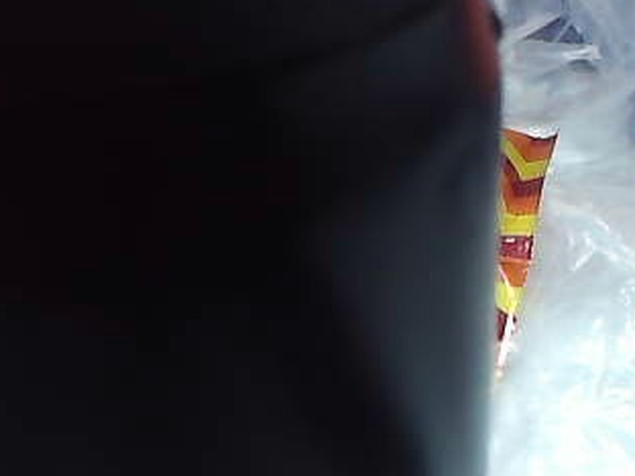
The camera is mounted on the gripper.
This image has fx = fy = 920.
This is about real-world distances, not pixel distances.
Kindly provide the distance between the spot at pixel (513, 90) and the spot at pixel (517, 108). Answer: around 0.7 cm
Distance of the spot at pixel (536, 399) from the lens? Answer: around 26.0 cm
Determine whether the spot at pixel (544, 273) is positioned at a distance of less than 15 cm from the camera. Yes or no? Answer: no
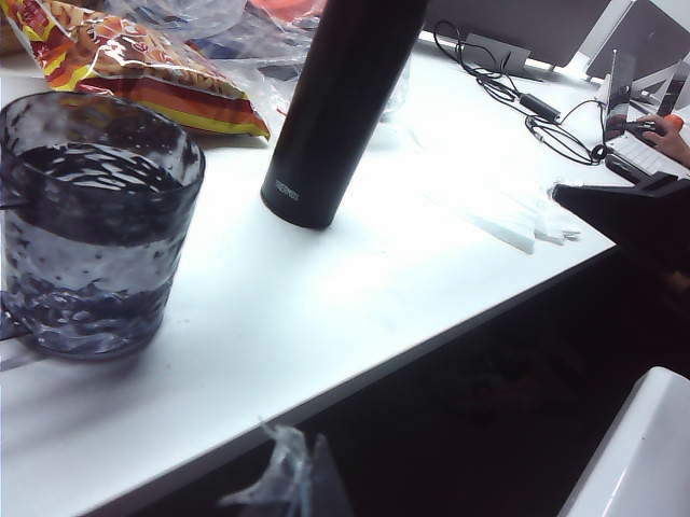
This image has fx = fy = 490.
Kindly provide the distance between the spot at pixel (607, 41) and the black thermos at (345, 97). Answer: around 167.2 cm
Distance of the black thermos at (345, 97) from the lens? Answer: around 32.5 cm
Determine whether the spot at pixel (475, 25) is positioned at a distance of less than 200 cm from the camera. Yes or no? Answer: yes
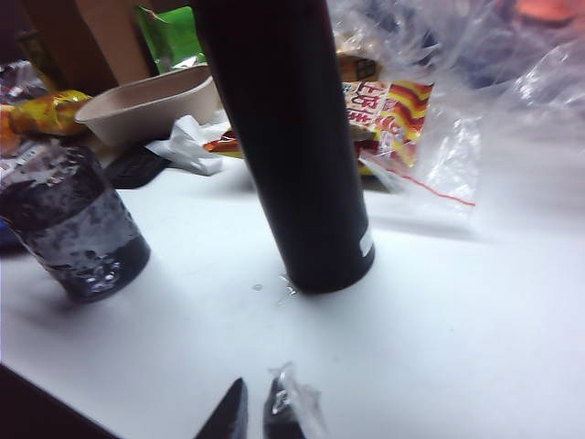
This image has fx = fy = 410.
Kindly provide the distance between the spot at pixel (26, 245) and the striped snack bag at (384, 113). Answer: around 29.9 cm
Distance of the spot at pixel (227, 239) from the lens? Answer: around 34.6 cm
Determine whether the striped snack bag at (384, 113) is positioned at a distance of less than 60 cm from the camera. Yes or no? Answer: yes
